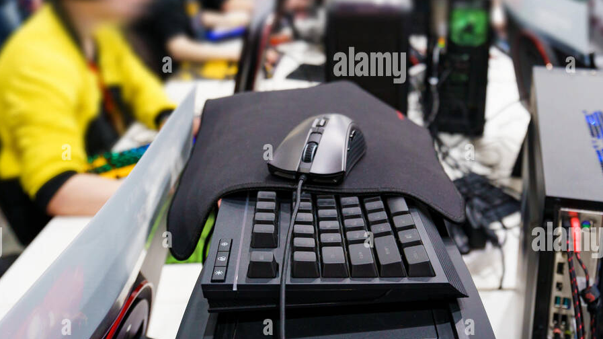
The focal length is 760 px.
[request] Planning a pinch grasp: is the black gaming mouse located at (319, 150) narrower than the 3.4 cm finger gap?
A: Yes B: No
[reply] B: No
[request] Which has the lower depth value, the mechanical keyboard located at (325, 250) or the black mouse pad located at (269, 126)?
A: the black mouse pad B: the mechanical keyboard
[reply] B: the mechanical keyboard
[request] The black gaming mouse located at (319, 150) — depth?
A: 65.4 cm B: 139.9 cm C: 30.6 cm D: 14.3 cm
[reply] A: 65.4 cm
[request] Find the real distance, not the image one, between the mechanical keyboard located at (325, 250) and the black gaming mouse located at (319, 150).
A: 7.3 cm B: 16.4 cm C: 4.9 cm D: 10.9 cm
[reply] D: 10.9 cm
